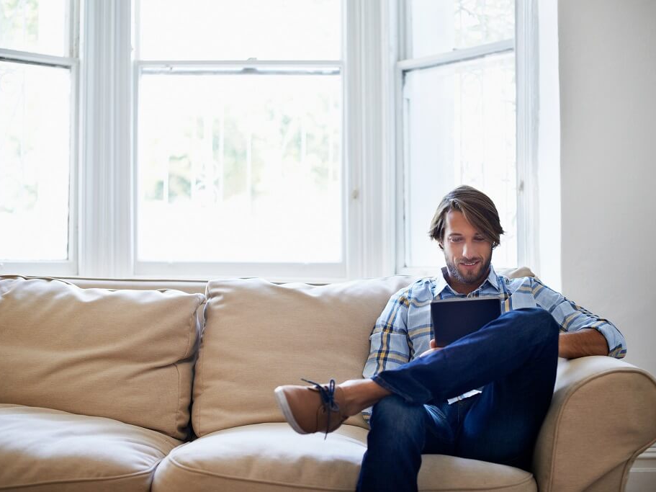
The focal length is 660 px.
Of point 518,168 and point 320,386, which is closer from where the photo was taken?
point 320,386

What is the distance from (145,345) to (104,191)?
1.20m

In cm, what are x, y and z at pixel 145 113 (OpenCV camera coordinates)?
(-84, -61, 308)

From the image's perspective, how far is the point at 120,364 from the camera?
6.64 ft

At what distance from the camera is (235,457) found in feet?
5.25

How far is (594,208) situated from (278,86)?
4.89 ft

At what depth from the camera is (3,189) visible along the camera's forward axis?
117 inches

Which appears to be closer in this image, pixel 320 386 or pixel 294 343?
pixel 320 386

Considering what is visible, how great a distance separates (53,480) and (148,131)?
186 centimetres

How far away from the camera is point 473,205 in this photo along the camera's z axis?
205 centimetres

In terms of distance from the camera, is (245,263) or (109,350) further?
(245,263)

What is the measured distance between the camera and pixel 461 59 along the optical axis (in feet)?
9.36

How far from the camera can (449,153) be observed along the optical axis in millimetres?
2894

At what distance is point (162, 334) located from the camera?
80.6 inches

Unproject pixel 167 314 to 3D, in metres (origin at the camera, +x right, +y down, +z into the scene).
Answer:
(-0.50, 0.21, 2.08)

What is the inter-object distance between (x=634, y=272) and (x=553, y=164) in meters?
0.50

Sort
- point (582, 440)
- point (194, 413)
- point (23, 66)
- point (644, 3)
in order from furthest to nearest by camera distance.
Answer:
1. point (23, 66)
2. point (644, 3)
3. point (194, 413)
4. point (582, 440)

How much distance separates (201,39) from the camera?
3.09m

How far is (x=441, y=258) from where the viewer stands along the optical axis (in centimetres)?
292

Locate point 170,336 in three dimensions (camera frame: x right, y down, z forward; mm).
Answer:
(-486, 280, 2055)

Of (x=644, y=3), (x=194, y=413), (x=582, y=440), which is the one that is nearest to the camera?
(x=582, y=440)

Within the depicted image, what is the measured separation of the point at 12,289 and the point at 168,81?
1306 mm

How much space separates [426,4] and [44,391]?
2.20m
